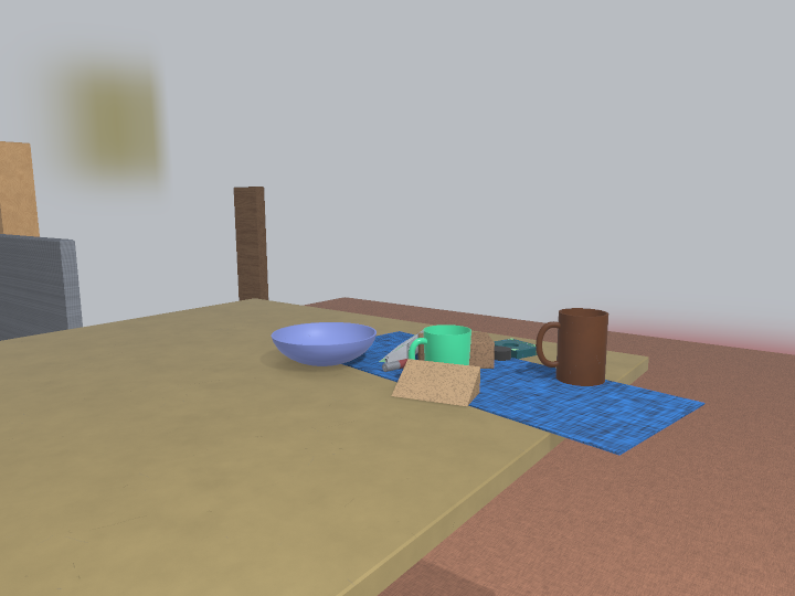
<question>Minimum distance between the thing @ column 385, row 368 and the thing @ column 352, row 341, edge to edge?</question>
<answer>0.046 meters.</answer>
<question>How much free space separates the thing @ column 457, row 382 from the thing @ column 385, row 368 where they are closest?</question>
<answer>0.066 meters.</answer>
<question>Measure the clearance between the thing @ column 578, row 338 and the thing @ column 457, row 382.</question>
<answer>0.113 meters.</answer>
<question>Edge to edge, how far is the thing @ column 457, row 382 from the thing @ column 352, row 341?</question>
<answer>0.109 meters.</answer>
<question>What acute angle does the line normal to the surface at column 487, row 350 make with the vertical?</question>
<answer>90 deg.</answer>
